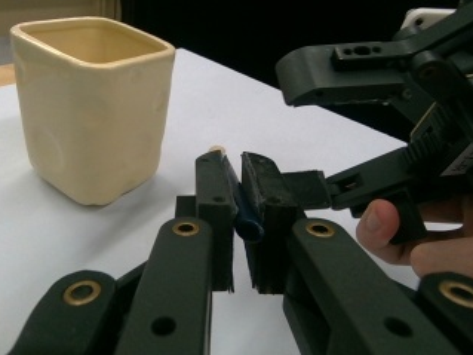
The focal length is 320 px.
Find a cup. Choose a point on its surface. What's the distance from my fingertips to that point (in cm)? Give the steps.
Where the fingertips would meet: pixel (229, 182), depth: about 11.2 cm
Cup: pixel (94, 67), depth: about 17.2 cm
Forward = object depth - fingertip depth = 17.2 - 11.2 = 6.0 cm
Right of the fingertips: about -6.7 cm
Down from the fingertips: about -6.0 cm
Straight-line distance = sqrt(forward^2 + right^2 + down^2) = sqrt(6.0^2 + (-6.7)^2 + (-6.0)^2) = 10.8 cm
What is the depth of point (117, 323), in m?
0.063
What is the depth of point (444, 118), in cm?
14.8
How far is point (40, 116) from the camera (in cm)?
20.9
